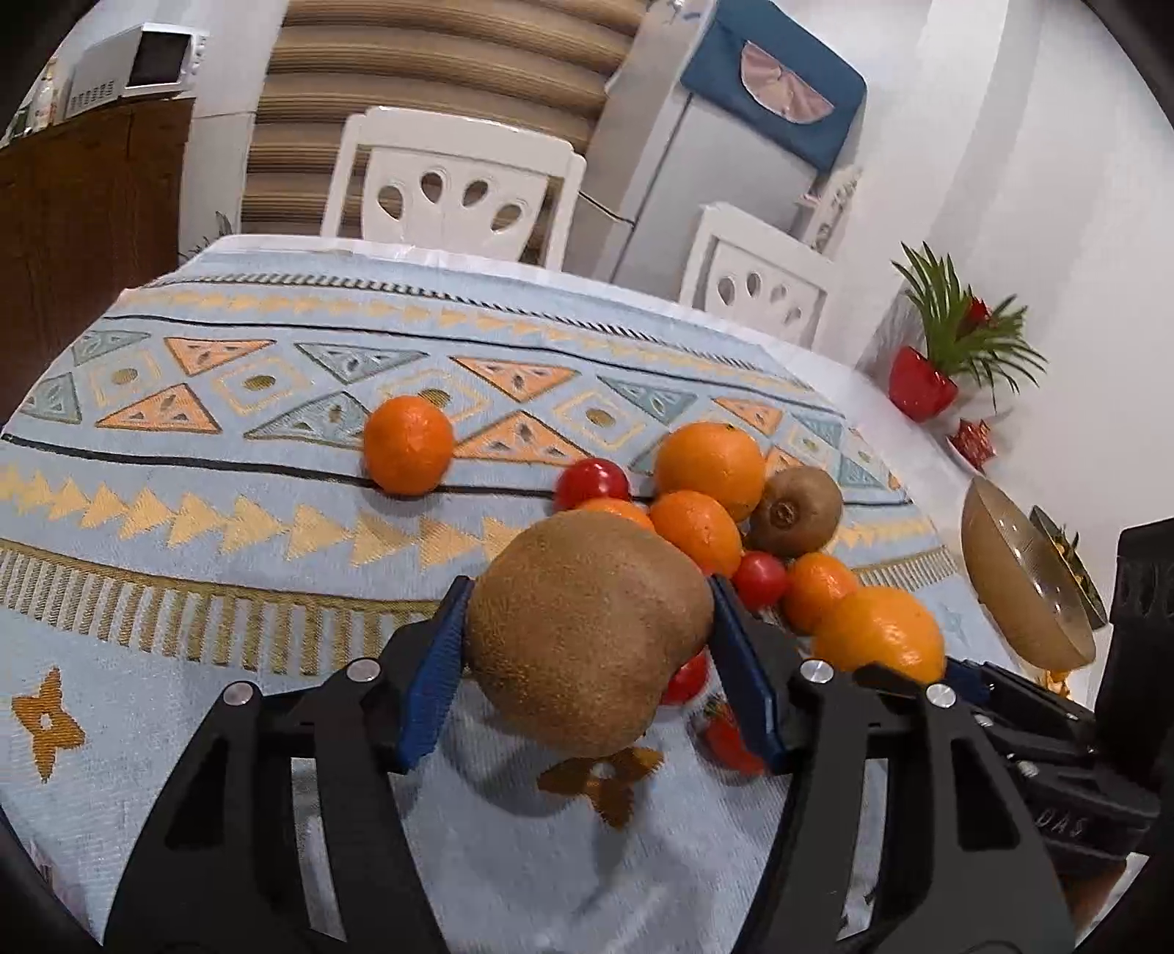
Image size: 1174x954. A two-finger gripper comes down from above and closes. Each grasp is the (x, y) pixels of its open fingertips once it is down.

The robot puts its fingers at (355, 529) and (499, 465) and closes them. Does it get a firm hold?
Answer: No

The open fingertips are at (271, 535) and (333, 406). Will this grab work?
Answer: No

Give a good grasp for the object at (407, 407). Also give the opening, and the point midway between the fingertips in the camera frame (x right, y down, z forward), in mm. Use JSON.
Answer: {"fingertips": [[338, 455], [476, 470]], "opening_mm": 61, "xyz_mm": [-76, -3, 182]}

